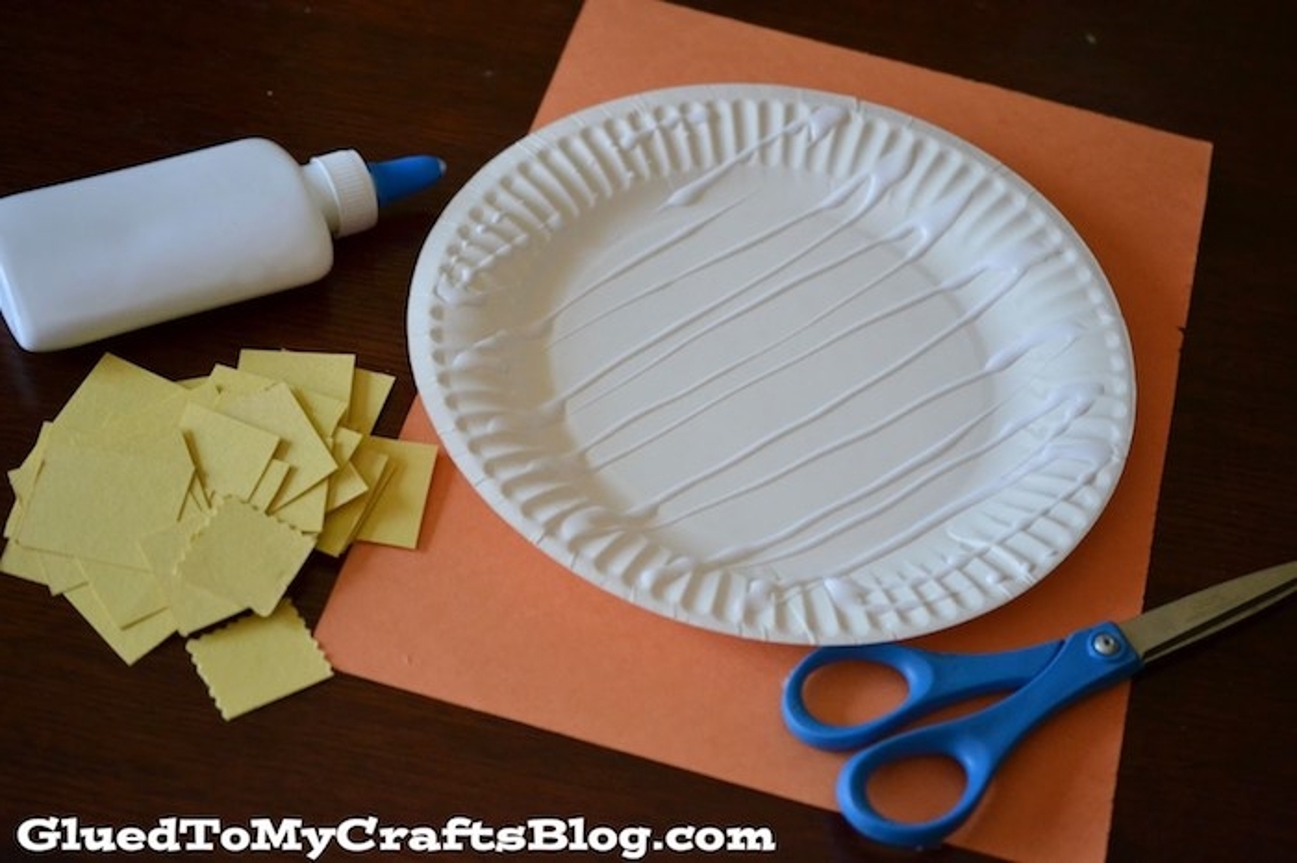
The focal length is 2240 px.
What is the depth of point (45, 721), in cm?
62.9
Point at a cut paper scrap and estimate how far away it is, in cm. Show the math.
Pixel: (258, 660)
Edges: (199, 675), (317, 647)
Apparent size = √((317 - 199)² + (675 - 647)²) = 121 px
True size ≈ 3.5 cm
Depth = focal length · true size / apparent size = 2240 · 3.5 / 121 = 64.8 cm
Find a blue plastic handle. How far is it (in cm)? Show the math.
Pixel: (982, 736)
Edges: (853, 825), (1123, 639)
Apparent size = √((1123 - 853)² + (825 - 639)²) = 328 px
True size ≈ 9.4 cm
Depth = focal length · true size / apparent size = 2240 · 9.4 / 328 = 64.2 cm
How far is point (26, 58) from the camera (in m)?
0.75
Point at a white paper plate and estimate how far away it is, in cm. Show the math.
Pixel: (775, 363)
Edges: (414, 280), (1125, 441)
Apparent size = √((1125 - 414)² + (441 - 280)²) = 729 px
True size ≈ 23.3 cm
Depth = focal length · true size / apparent size = 2240 · 23.3 / 729 = 71.6 cm
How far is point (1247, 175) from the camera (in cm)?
80.7
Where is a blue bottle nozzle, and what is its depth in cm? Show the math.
Pixel: (404, 176)
Edges: (375, 184), (445, 165)
Apparent size = √((445 - 375)² + (184 - 165)²) = 73 px
True size ≈ 2.4 cm
Depth = focal length · true size / apparent size = 2240 · 2.4 / 73 = 73.6 cm
